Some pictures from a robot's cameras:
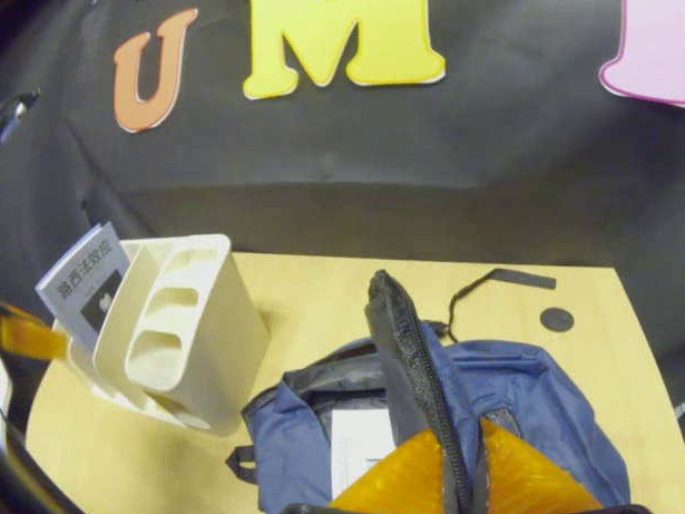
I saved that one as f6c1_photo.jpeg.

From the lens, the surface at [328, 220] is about 69.5 cm away.
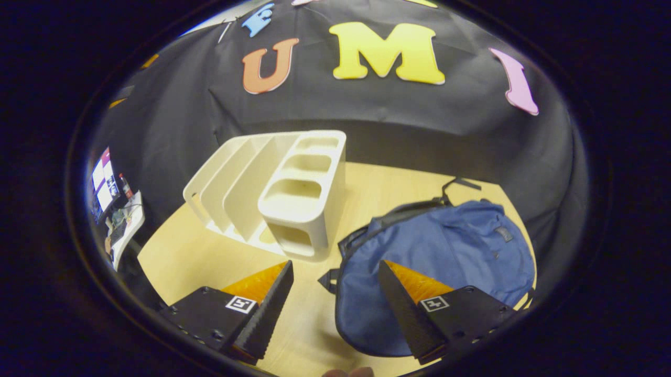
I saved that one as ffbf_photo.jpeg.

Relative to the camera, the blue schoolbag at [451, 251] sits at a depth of 24.8 cm.
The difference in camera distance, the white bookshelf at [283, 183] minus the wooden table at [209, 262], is -6.4 cm.
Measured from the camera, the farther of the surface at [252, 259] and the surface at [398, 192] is the surface at [398, 192].
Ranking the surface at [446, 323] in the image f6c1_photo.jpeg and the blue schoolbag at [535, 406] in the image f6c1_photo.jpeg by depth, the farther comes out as the surface at [446, 323] in the image f6c1_photo.jpeg.
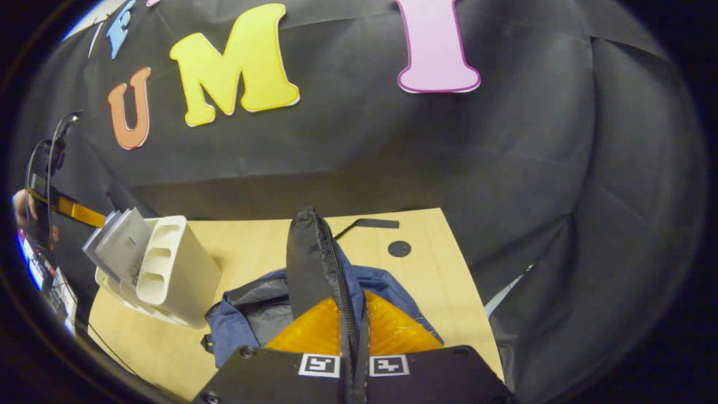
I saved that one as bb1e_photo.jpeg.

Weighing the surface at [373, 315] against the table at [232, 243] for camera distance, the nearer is the surface at [373, 315].
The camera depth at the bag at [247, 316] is 38.0 cm.
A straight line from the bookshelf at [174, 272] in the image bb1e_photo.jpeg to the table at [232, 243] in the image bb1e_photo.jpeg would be 29.4 cm long.
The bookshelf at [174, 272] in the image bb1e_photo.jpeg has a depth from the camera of 34.4 cm.
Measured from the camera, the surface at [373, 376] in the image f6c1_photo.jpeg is 39.1 cm away.
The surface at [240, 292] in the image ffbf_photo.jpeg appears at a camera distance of 8.3 cm.
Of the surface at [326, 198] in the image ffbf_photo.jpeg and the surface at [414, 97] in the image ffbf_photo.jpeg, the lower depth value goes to the surface at [326, 198] in the image ffbf_photo.jpeg.
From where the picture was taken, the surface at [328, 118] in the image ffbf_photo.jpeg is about 56.8 cm away.
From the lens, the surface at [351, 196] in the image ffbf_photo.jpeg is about 50.1 cm away.
